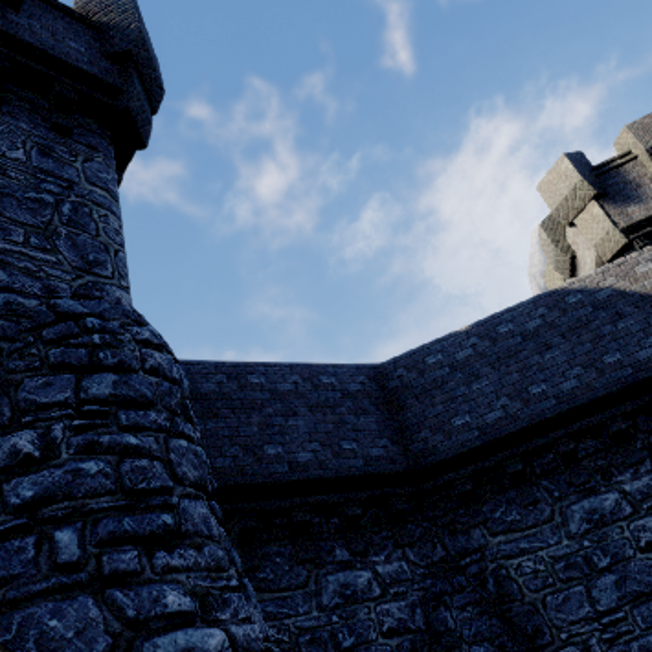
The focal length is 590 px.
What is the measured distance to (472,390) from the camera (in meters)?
11.6

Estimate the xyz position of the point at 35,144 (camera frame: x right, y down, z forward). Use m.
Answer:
(-4.36, -2.69, 9.20)

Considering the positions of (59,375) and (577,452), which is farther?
(577,452)

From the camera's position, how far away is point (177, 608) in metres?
5.08

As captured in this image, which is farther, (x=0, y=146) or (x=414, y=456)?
(x=414, y=456)

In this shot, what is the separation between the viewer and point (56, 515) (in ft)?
17.5

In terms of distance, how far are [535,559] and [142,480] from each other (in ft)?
24.4

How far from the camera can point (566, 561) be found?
392 inches

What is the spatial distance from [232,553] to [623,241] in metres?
15.0

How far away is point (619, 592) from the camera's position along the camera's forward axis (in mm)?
9443

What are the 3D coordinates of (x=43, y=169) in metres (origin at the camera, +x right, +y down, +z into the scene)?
(-4.14, -2.25, 8.94)

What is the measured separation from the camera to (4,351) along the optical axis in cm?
665

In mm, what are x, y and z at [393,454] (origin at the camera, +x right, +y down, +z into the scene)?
(1321, 2524, 11198)

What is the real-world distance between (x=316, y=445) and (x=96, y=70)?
7.61 meters

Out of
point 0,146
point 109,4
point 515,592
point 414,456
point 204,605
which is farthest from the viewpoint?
point 109,4

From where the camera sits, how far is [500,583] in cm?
1013

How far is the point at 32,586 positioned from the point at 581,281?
10.9 m

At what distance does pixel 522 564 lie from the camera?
33.3 feet

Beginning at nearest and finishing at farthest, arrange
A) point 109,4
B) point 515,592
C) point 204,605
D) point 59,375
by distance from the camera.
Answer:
point 204,605, point 59,375, point 515,592, point 109,4

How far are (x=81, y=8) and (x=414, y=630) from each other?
43.2ft

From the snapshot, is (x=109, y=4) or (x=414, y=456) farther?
(x=109, y=4)

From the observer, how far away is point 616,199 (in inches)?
689

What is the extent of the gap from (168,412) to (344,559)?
4.66 metres
